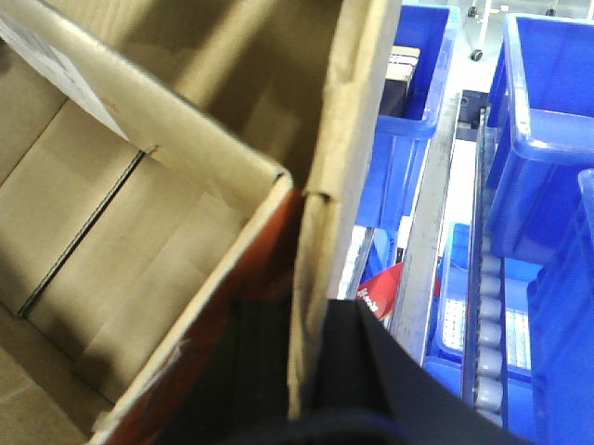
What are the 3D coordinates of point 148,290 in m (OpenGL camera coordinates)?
(-0.092, -0.051, -0.286)

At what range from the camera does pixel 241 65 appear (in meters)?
0.31

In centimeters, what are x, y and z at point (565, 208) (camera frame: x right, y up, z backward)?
(27.8, 0.0, -47.8)

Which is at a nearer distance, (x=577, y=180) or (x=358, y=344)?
(x=358, y=344)

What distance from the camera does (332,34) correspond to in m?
0.31

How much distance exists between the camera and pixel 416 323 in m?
0.49

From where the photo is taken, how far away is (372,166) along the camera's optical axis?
549 mm

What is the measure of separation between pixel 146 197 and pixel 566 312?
365 millimetres

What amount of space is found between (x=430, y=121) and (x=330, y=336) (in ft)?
1.40

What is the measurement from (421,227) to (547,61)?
0.41 meters

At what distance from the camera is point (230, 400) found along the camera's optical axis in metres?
0.08

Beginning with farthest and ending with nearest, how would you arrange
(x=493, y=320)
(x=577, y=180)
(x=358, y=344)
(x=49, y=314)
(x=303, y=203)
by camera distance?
(x=493, y=320), (x=577, y=180), (x=49, y=314), (x=303, y=203), (x=358, y=344)

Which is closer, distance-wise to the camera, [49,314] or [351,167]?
[351,167]

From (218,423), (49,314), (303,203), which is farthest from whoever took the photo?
(49,314)

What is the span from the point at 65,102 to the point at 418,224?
1.351 feet

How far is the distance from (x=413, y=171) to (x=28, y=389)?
451mm

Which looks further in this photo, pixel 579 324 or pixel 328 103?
pixel 579 324

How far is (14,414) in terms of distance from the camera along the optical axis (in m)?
0.23

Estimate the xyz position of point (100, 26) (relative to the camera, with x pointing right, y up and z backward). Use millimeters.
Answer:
(-129, 121, -306)

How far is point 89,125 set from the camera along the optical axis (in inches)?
12.87

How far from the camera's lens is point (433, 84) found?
551 millimetres

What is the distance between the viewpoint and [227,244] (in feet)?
0.94

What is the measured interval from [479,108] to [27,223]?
29.29 inches
